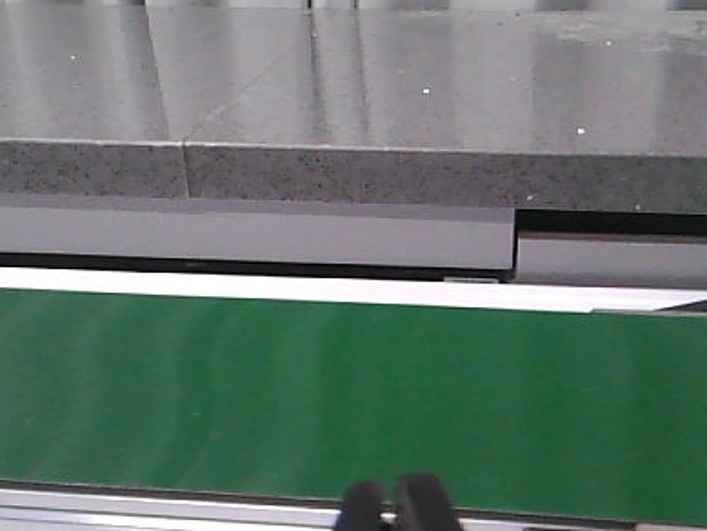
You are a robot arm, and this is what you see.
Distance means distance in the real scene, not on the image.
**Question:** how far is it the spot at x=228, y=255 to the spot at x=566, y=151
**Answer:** about 24.4cm

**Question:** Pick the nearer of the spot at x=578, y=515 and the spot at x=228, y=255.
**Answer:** the spot at x=578, y=515

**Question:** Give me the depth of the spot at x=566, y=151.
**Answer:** about 56.6cm

